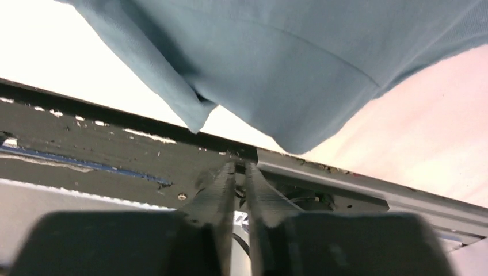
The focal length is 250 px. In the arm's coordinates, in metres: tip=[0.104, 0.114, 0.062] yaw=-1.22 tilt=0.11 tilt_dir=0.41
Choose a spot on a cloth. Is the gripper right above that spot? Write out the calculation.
Cloth: at (290, 60)
Where the gripper would land: (241, 113)
Error right in the image ~ 0.032 m
Error up in the image ~ 0.041 m
Image right, in the arm's axes = (cos(yaw), sin(yaw)) = (cos(-1.22), sin(-1.22)) = (0.344, -0.939)
Image up, in the arm's axes = (-sin(yaw), cos(yaw)) = (0.939, 0.344)
Move = error right * image right + error up * image up = 0.032 * (0.344, -0.939) + 0.041 * (0.939, 0.344) = (0.050, -0.016) m
Goal = tip + move = (0.104, 0.114) + (0.050, -0.016) = (0.154, 0.098) m
Distance to move = sqrt(0.050**2 + (-0.016)**2) = 0.052 m
Lined up (within 0.02 m)? 0.052 >= 0.02, so no
